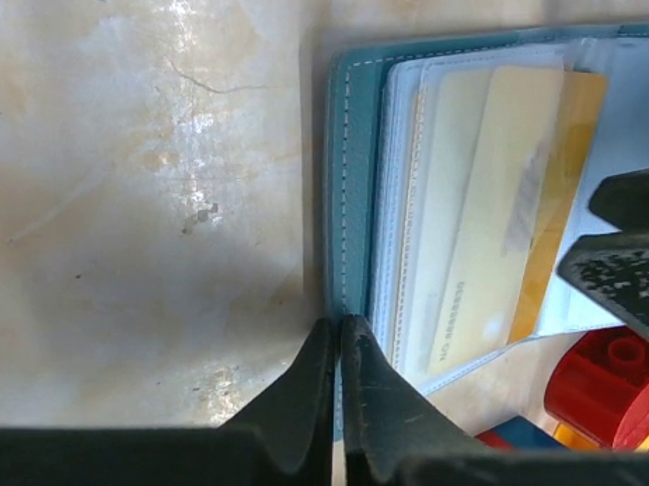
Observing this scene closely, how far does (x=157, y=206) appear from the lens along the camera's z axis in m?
0.117

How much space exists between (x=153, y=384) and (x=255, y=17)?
0.078m

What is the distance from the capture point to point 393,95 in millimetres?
130

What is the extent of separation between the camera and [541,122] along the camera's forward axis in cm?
16.0

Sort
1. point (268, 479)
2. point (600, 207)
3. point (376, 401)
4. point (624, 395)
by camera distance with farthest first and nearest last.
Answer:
point (624, 395) > point (600, 207) > point (376, 401) > point (268, 479)

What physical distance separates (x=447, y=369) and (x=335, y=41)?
10.0 centimetres

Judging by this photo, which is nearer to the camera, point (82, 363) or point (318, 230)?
point (82, 363)

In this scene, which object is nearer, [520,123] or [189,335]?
[189,335]

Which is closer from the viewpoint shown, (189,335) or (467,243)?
(189,335)

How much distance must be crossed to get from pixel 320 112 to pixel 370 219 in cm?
2.8

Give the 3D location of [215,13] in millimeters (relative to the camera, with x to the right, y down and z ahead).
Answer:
(-20, -41, 110)

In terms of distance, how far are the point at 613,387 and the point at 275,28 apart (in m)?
0.188

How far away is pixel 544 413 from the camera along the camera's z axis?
0.250 m

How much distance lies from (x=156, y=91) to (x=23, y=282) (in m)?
0.041

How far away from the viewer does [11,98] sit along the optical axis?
96 millimetres

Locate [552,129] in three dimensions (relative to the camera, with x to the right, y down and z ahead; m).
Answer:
(0.062, -0.031, 0.164)

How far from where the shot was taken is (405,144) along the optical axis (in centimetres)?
13.6

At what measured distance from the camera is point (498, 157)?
0.156m

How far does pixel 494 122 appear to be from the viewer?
15.0 cm

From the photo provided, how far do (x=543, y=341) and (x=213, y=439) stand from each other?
215 mm

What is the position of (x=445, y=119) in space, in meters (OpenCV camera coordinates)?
(0.028, -0.029, 0.141)

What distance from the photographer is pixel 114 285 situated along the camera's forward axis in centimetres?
11.8

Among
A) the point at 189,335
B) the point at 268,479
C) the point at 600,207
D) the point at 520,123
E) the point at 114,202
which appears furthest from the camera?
the point at 600,207
